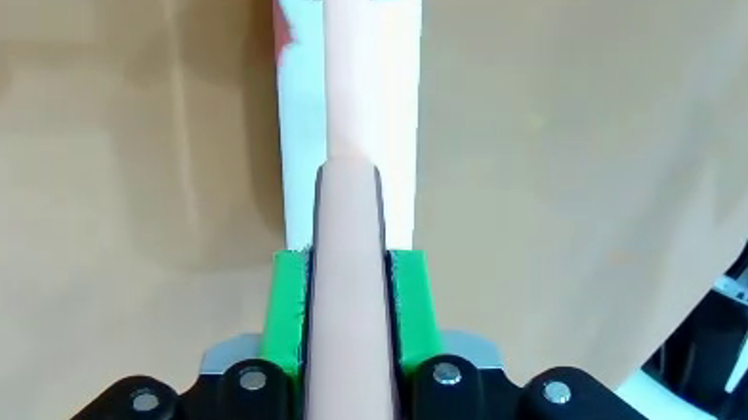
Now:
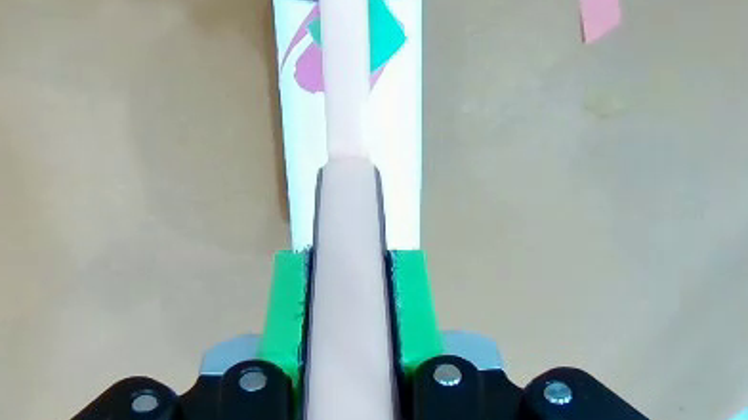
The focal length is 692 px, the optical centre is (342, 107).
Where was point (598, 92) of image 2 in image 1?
[526, 125]
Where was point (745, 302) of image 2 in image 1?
[636, 276]
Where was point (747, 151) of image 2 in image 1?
[635, 150]
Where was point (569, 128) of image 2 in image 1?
[504, 160]
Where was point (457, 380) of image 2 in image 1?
on the gripper
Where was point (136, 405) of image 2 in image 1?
on the gripper
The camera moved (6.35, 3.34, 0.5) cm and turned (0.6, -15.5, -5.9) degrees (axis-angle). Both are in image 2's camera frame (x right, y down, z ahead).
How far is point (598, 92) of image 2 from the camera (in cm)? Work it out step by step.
Match in image 1: (526, 125)
Lens distortion: too large to triangulate
Estimated depth ≈ 30.0 cm
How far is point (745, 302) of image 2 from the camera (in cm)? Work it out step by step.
Match in image 1: (636, 276)
Lens distortion: too large to triangulate
Estimated depth ≈ 44.8 cm
